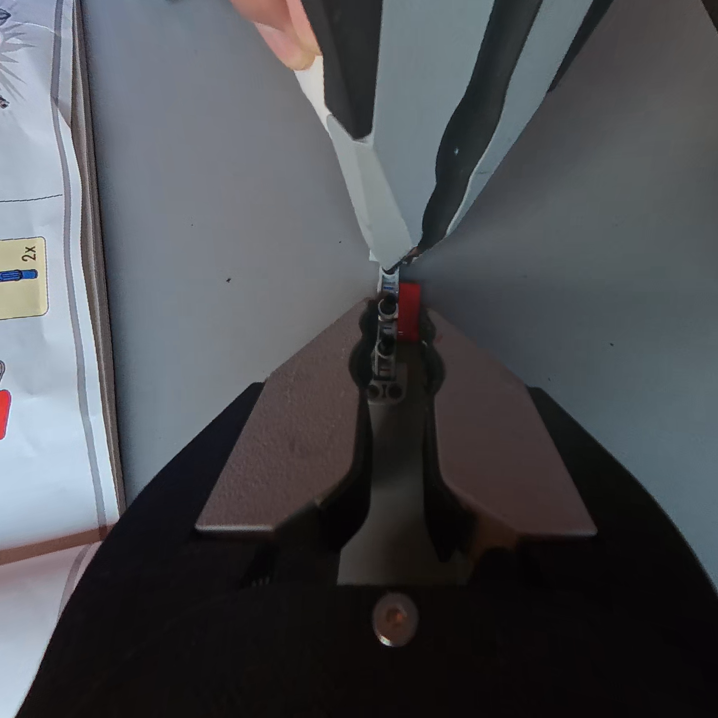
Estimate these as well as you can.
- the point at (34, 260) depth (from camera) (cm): 14.8
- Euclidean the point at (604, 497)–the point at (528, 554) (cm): 1.9
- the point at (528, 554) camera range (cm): 6.0
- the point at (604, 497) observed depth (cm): 6.5
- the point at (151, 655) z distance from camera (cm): 5.1
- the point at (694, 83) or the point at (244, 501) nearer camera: point at (244, 501)
